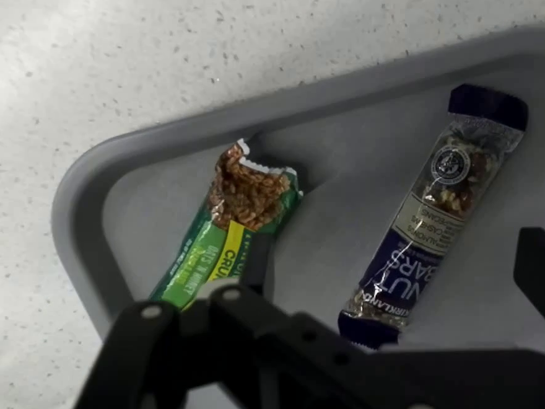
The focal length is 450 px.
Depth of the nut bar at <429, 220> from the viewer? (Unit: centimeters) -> Close to 23.6 centimeters.
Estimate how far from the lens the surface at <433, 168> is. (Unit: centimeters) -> Roughly 23.3 centimeters from the viewpoint.
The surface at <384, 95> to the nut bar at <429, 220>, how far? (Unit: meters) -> I'd say 0.071 meters.
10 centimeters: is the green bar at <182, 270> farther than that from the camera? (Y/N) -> Y.
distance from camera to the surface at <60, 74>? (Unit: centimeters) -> Roughly 23.6 centimeters.
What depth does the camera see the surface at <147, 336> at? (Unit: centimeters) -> The camera is 10.0 centimeters from the surface at <147, 336>.
